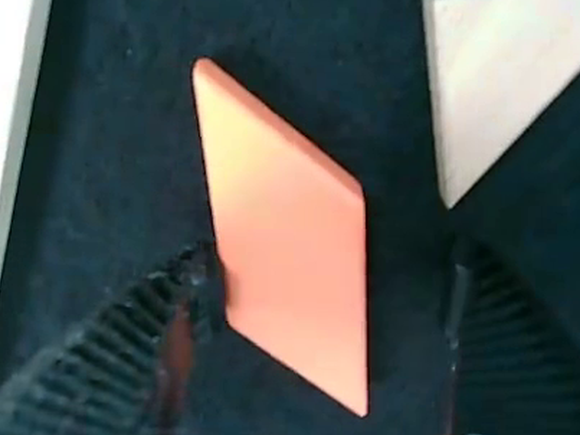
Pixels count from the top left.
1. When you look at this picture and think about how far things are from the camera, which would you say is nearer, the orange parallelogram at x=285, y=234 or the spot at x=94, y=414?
spot at x=94, y=414
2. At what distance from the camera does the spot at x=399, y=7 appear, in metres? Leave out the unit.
0.101
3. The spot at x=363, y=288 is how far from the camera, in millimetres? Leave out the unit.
115
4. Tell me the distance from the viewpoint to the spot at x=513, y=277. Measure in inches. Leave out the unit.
4.3
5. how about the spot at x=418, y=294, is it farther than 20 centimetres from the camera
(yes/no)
no
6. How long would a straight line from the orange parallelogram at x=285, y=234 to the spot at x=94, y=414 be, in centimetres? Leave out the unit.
4.2
